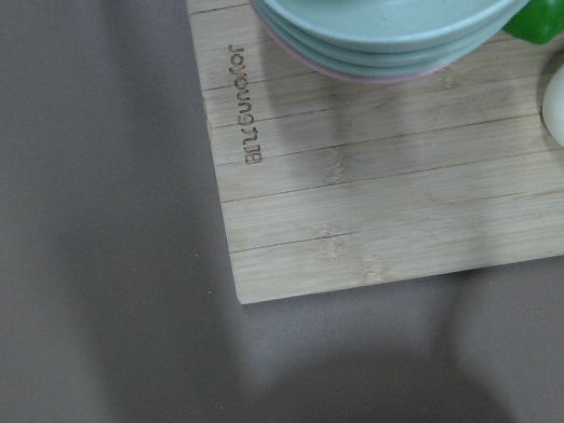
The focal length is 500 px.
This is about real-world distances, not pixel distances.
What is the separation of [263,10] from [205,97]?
92 mm

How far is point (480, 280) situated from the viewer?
1.055 ft

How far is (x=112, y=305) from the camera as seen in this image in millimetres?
323

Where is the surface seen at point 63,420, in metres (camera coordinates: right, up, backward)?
(-0.146, -0.139, -0.331)

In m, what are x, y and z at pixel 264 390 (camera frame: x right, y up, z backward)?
(-0.012, -0.117, -0.329)

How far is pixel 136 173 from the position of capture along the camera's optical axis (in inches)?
12.38

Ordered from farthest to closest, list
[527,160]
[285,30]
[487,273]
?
[487,273]
[527,160]
[285,30]

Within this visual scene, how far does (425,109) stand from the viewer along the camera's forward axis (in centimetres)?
29.5

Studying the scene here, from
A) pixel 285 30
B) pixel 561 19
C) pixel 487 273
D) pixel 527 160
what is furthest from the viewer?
pixel 487 273

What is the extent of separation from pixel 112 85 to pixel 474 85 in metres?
0.219

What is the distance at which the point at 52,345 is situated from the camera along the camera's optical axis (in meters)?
0.326

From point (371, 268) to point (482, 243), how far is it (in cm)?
6.8

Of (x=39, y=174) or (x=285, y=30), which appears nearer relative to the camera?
(x=285, y=30)

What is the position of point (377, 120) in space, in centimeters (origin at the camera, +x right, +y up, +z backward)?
(5.6, 5.4, -29.5)

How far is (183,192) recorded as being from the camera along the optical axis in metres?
0.316

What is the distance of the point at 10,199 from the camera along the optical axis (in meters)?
0.316

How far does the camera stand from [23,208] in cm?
31.7

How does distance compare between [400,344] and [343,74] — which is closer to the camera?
[343,74]

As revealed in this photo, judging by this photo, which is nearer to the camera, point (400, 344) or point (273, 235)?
point (273, 235)

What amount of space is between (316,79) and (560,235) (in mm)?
174

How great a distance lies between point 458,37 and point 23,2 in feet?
0.867

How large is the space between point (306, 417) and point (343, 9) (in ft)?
0.822

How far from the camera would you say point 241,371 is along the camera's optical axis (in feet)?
1.077
